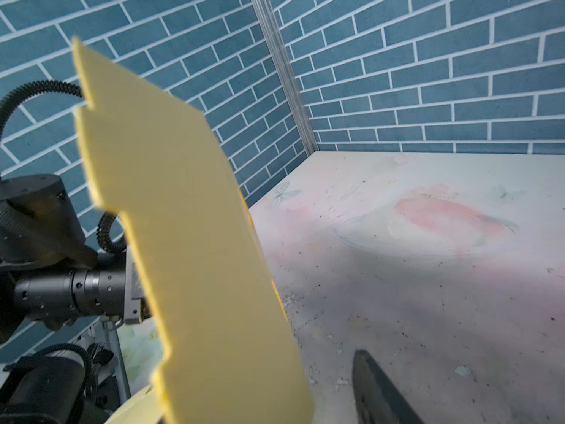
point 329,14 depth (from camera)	611 millimetres
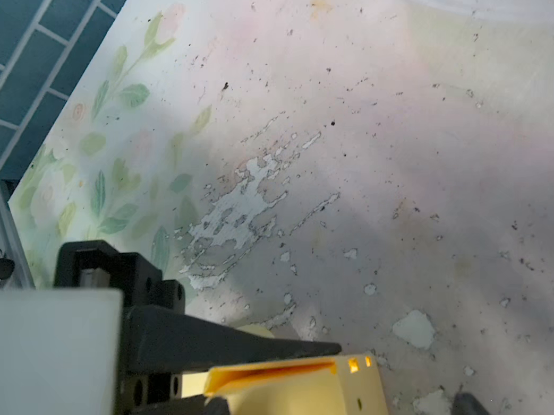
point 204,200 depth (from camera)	303 millimetres
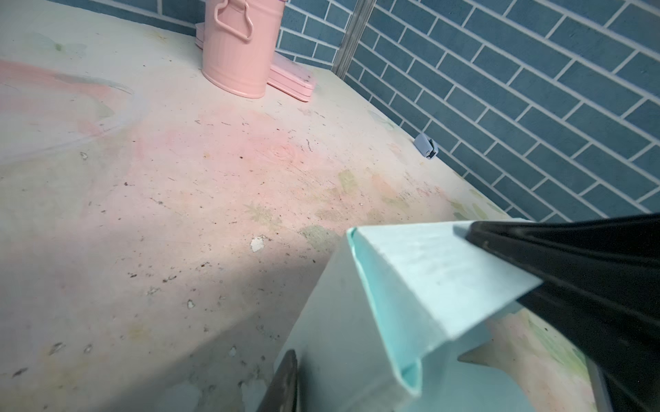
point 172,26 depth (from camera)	402 millimetres
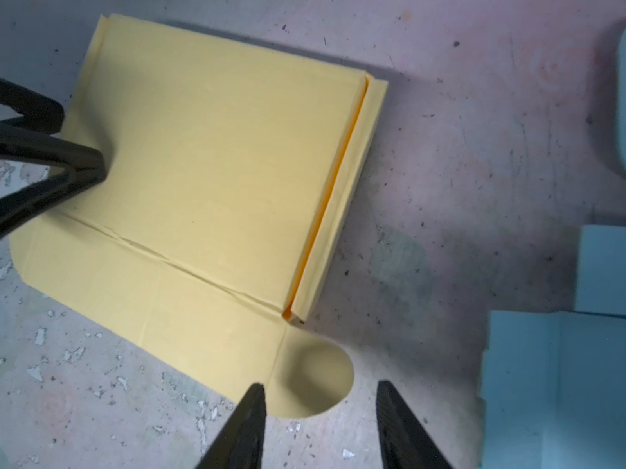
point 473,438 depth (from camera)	127 millimetres
